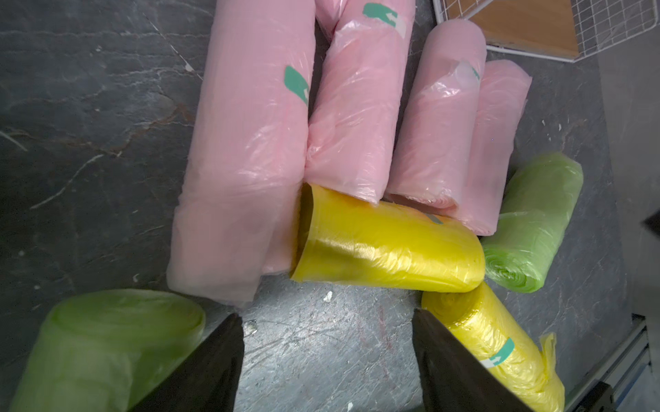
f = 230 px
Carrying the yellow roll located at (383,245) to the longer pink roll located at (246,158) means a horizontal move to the left in the frame.
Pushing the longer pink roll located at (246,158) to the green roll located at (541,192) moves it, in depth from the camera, farther
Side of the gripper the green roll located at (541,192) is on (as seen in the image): right
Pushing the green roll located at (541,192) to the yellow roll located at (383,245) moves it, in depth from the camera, closer
